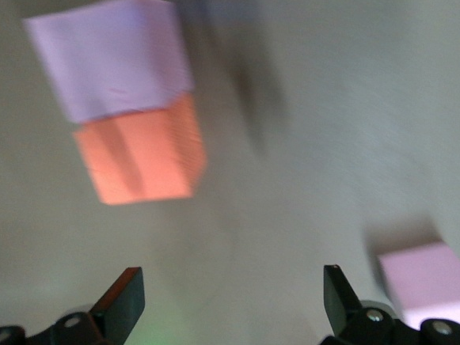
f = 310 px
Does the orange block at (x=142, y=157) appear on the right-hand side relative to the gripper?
No
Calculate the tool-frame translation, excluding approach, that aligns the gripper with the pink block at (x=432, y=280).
15.5 cm right; 4.8 cm down
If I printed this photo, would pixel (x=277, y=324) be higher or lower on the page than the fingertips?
Lower
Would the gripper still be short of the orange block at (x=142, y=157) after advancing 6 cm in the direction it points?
No
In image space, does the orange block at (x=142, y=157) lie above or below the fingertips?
Above
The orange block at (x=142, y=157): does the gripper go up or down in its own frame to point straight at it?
Up
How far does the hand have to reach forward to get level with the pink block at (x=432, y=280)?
7.3 cm
